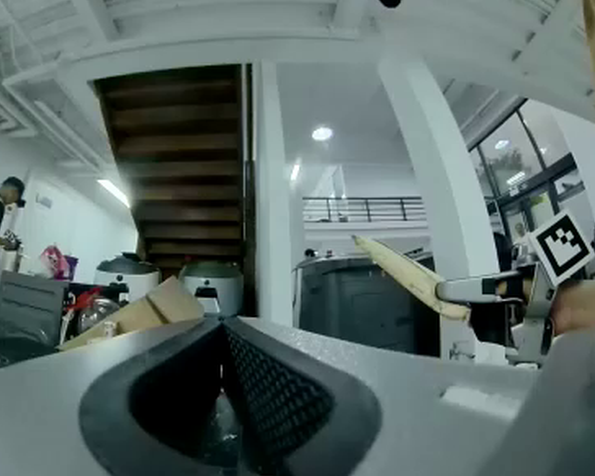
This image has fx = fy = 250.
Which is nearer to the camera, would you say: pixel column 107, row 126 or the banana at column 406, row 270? the banana at column 406, row 270
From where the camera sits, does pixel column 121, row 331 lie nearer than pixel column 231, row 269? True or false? true
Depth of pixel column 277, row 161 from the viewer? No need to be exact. 1.3 m
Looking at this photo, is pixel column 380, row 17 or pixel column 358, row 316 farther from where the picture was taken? pixel column 380, row 17
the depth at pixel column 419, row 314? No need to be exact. 1.4 m
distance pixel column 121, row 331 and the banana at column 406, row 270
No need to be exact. 1.0 m
